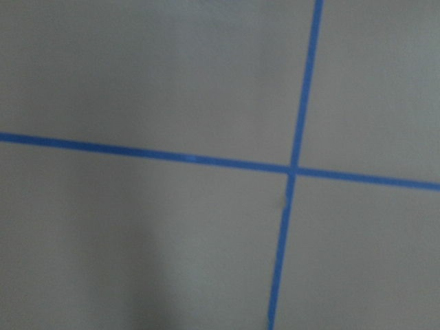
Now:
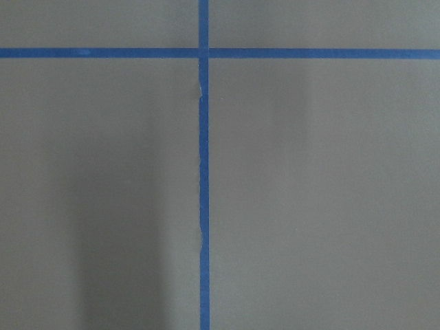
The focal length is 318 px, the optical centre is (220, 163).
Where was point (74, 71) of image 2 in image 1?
[179, 174]
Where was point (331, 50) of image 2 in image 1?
[398, 180]
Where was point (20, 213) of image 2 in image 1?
[113, 293]
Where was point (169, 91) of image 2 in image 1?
[259, 199]
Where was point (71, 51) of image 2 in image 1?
[179, 155]
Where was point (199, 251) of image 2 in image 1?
out of view
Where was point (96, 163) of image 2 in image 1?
[187, 256]
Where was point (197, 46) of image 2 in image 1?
[288, 164]
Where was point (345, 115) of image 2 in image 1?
[400, 236]
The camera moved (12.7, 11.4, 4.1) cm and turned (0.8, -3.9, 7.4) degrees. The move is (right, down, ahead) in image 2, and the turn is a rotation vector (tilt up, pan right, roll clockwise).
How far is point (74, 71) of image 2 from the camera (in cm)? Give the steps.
Match in image 1: (179, 174)
Lens distortion: small
Without the rotation = (179, 174) rotated by (-0.8, 3.9, -7.4) degrees = (203, 182)
Parallax in x = 203 − 74 = 129 px
Pixels from centre = 203 − 220 = -17 px
Depth = (focal length × move right − pixels from centre × move ahead) ÷ parallax = (318 × 12.7 − (-17) × 4.1) ÷ 129 = (4038.6 − (-69.7)) ÷ 129 = 4108.3 ÷ 129 = 31.8 cm
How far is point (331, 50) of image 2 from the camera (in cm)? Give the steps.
Match in image 1: (398, 180)
Lens distortion: small
Without the rotation = (398, 180) rotated by (-0.8, 3.9, -7.4) degrees = (429, 160)
Parallax in y = 160 − 50 = 110 px
Pixels from centre = 160 − 163 = -3 px
Depth = (focal length × move down − pixels from centre × move ahead) ÷ parallax = (318 × 11.4 − (-3) × 4.1) ÷ 110 = (3625.2 − (-12.3)) ÷ 110 = 3637.5 ÷ 110 = 33.1 cm
